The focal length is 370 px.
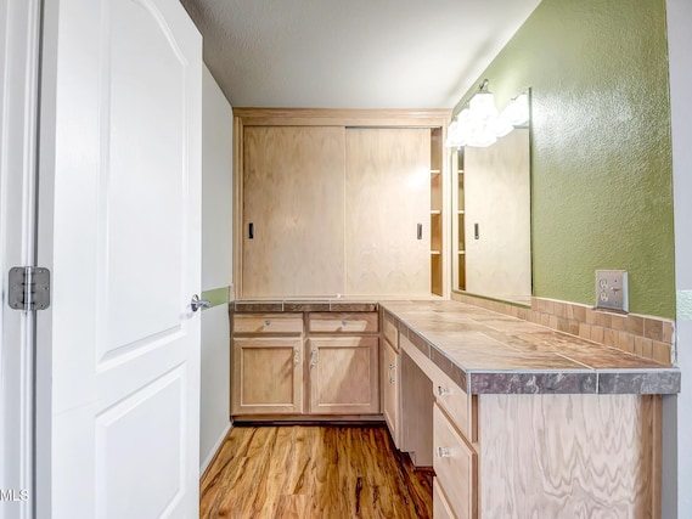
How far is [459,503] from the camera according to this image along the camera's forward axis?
99 centimetres

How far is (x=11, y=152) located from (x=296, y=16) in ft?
4.34

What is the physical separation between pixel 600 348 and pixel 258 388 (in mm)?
1966

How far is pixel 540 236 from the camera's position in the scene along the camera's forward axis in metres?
1.55

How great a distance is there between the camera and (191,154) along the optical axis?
1304 millimetres

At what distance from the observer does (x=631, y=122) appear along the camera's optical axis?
1.06 m

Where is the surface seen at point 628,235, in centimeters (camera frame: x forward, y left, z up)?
(108, -79, 7)

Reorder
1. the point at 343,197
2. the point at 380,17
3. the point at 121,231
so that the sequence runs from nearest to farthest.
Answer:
the point at 121,231 → the point at 380,17 → the point at 343,197

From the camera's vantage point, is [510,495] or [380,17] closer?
[510,495]

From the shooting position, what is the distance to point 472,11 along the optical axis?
157 centimetres

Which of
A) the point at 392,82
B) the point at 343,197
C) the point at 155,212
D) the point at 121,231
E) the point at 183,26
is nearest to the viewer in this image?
the point at 121,231

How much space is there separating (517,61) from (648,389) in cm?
146

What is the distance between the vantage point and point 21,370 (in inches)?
25.9

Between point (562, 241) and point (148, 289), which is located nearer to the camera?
point (148, 289)

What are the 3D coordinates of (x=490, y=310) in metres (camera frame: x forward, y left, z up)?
(1.99, -0.76, -0.27)

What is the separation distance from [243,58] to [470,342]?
5.79 ft

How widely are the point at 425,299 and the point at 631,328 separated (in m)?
1.60

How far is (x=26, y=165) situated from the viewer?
0.67m

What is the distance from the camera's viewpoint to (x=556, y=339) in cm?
124

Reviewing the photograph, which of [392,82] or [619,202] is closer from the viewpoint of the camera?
[619,202]

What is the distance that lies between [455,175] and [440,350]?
1719mm

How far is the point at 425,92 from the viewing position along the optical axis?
2.36m

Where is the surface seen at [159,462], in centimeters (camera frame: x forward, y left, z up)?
(106, 55, -59)
